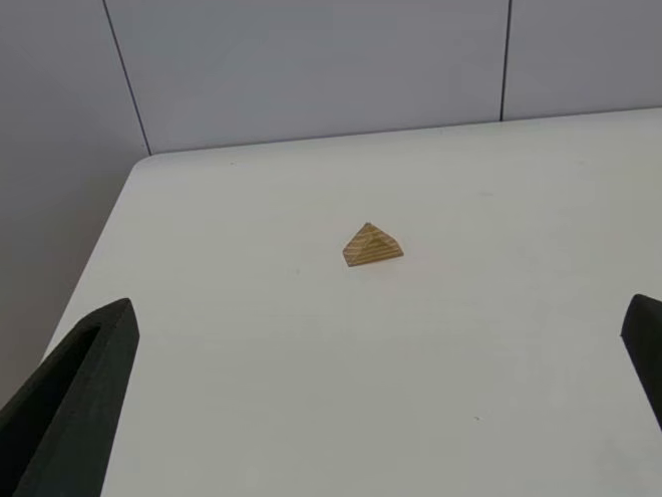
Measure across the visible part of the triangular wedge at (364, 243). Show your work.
True size ≈ 4.4 cm
Opposite edges: (343, 248), (394, 238)
Size in the image = √((394 - 343)² + (248 - 238)²) = 52 px
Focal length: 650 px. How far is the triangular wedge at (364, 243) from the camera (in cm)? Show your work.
Distance = focal length × true size / size in the image = 650 × 4.4 / 52 = 55.0 cm
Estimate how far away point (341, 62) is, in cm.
66.3
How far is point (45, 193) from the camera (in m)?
0.756
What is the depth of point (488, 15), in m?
0.636
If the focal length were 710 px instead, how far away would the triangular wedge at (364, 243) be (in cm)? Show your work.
Distance = focal length × true size / size in the image = 710 × 4.4 / 52 = 60.1 cm
